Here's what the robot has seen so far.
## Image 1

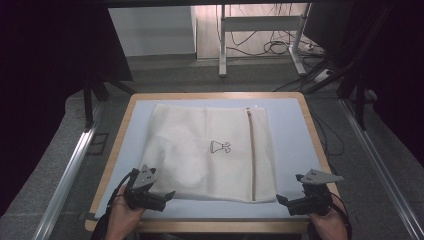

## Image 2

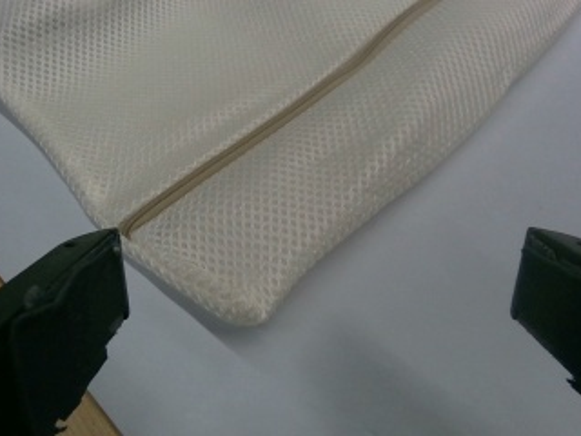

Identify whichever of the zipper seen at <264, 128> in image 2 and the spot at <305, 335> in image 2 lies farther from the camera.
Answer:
the zipper seen at <264, 128> in image 2
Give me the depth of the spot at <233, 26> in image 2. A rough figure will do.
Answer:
25 centimeters
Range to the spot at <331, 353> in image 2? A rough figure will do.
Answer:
15 centimeters
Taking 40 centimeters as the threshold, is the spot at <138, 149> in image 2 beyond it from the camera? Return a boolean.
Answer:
false
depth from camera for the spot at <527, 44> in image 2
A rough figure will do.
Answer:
22 centimeters
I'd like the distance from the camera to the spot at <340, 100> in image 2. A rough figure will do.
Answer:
20 centimeters
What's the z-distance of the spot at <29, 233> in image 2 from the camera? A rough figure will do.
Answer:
19 centimeters
